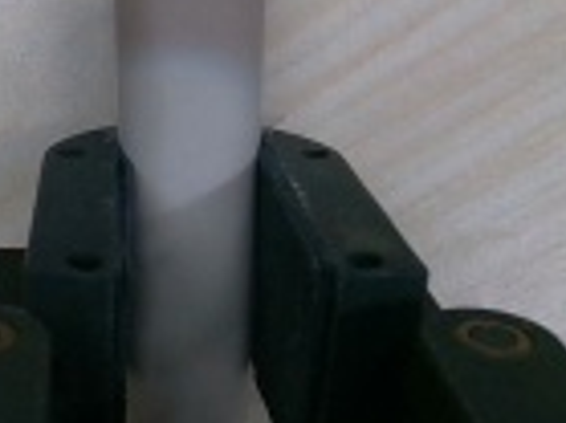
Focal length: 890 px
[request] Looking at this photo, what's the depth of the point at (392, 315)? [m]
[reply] 0.079 meters
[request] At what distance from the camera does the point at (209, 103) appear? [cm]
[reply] 8.7 centimeters
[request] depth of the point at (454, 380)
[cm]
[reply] 7.3 centimeters
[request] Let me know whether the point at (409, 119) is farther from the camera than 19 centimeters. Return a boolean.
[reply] False
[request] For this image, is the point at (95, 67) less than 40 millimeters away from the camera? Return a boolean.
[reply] False
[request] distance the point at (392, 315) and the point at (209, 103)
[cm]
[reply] 2.7 centimeters
